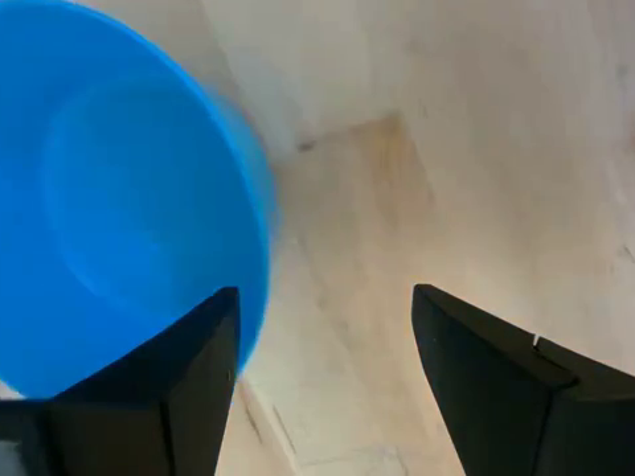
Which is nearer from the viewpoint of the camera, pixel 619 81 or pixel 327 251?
pixel 619 81

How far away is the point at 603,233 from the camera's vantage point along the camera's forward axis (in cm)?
12.3

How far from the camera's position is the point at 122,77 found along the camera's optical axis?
136mm

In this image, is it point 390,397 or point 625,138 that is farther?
point 390,397

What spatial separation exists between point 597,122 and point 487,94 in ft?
0.094

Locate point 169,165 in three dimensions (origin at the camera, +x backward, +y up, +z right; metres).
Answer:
(-0.145, 0.025, -0.051)

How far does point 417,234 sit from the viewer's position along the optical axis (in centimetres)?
13.5

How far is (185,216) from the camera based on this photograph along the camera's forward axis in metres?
0.148

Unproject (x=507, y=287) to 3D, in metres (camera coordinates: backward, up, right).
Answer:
(-0.134, -0.015, 0.058)

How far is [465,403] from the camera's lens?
8.3 cm

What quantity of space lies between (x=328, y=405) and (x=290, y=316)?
0.039 metres

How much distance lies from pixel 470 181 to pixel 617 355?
69 mm

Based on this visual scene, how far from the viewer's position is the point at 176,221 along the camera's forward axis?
0.492 feet

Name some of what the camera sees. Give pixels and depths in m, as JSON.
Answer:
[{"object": "blue bowl", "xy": [73, 198], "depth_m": 0.156}]

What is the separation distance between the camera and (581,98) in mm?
114

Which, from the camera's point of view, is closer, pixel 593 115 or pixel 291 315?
pixel 593 115

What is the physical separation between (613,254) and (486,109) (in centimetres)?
5.5

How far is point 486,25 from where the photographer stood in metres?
0.114
